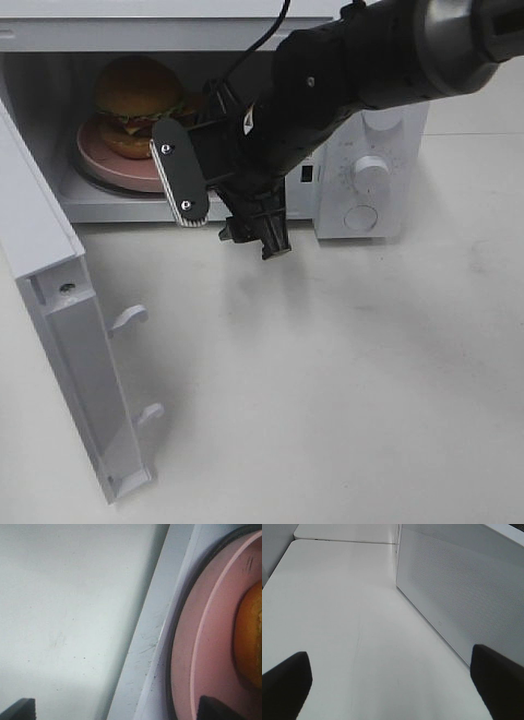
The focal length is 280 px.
1. Which way is the pink plate at x=217, y=662 from the gripper, left or right?
In this image, the pink plate at x=217, y=662 sits on the gripper's right.
2. Along the approach axis, how far is the pink plate at x=217, y=662 ahead of the jaws?
The approach depth from the fingertips to the pink plate at x=217, y=662 is about 0.112 m.
